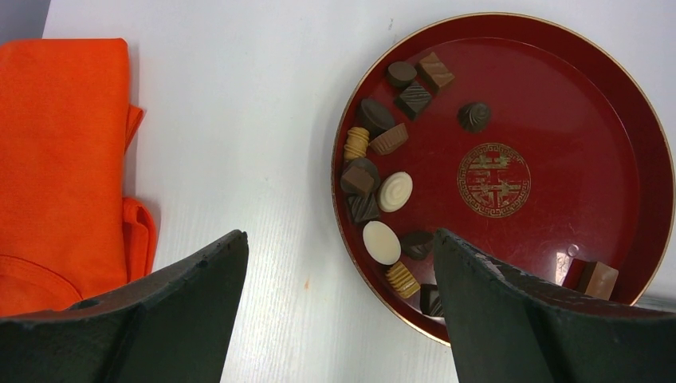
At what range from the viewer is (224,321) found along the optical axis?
0.12m

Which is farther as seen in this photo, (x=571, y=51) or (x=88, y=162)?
(x=571, y=51)

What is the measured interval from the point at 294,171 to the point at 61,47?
23.3 centimetres

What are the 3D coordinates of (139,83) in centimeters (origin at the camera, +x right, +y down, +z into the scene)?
(-19.2, -10.3, 32.1)

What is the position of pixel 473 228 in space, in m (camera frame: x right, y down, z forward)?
(0.119, 0.033, 0.314)

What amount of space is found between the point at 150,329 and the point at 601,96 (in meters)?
0.41

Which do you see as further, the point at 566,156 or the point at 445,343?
the point at 566,156

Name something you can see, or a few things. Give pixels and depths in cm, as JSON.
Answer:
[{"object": "round red plate", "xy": [574, 104], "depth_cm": 33.0}, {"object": "orange cloth", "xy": [56, 159], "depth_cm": 29.2}]

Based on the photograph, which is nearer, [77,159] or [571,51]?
[77,159]

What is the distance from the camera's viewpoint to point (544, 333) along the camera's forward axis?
6.6 cm

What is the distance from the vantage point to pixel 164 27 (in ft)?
1.08

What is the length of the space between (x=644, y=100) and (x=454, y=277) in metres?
0.32

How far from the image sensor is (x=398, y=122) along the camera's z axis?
320mm

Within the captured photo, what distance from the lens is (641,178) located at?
32.1 centimetres

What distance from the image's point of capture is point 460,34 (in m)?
0.33

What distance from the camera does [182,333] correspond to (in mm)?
87

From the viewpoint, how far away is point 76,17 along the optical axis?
0.33 m

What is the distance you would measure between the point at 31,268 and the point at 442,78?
38.7 centimetres
